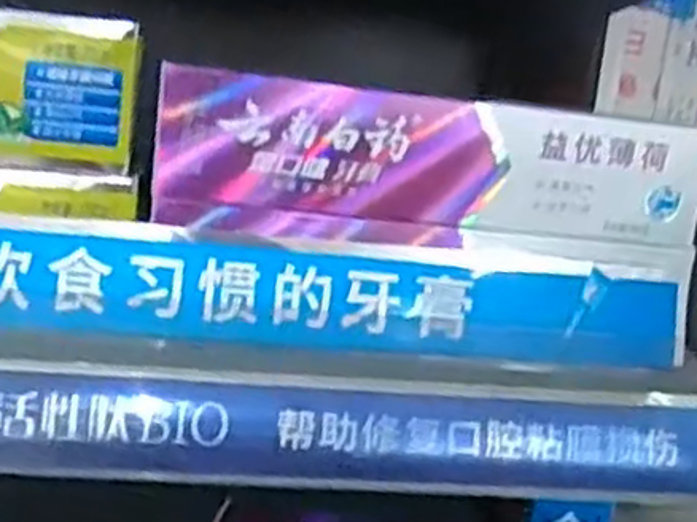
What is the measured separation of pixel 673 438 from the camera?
1.253 ft

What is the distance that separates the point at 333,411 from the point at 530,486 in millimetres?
79

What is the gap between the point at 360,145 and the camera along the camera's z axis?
0.374 meters

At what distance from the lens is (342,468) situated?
36.2 cm

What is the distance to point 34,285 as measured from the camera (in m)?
0.364

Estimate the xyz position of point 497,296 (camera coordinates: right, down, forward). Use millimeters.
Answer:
(58, 14, 390)

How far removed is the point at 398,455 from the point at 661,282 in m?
0.129

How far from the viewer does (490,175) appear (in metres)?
0.364

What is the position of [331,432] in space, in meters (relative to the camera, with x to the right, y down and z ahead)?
(-0.006, 0.062, 0.365)

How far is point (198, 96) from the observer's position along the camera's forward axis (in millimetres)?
360

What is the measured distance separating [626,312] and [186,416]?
0.578 ft

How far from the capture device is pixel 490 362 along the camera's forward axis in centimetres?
39.0

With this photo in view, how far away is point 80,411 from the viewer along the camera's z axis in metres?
0.354

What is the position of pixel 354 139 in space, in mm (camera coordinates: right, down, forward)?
(2, -45, 373)

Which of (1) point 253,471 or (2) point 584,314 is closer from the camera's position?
(1) point 253,471

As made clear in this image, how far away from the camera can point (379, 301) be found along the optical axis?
384 millimetres

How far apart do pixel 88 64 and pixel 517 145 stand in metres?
0.162

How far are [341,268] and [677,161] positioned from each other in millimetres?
139

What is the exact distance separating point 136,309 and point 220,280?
32 mm
